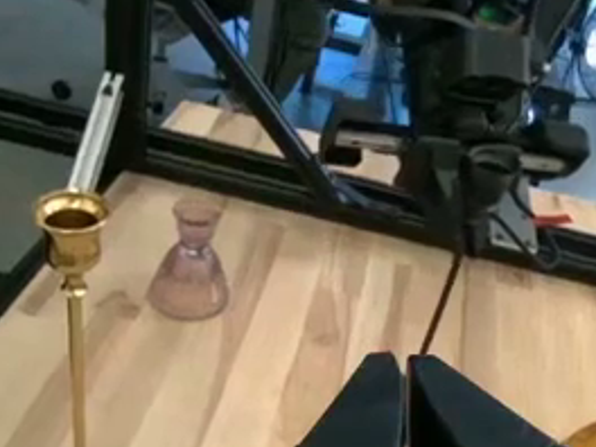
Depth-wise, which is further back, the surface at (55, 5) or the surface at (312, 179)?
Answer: The surface at (55, 5).
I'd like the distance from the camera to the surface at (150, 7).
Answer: 70.3 cm.
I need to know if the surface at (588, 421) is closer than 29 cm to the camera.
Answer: No.
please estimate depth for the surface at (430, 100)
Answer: 48.1 cm.
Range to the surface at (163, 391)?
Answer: 55.4 cm.
